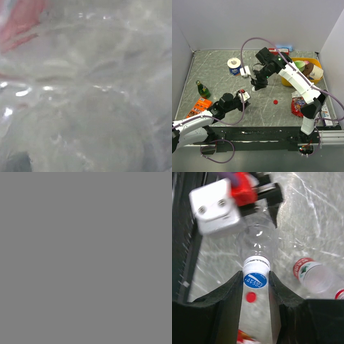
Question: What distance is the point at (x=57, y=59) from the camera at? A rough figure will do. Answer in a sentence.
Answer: I'd estimate 28 centimeters.

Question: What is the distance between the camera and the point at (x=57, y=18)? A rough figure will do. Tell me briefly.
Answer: Depth: 29 centimeters.

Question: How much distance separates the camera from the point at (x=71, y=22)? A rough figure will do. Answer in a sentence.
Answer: The point at (x=71, y=22) sits about 29 centimeters away.

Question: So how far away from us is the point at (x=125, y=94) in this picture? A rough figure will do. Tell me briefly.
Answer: Around 26 centimeters.

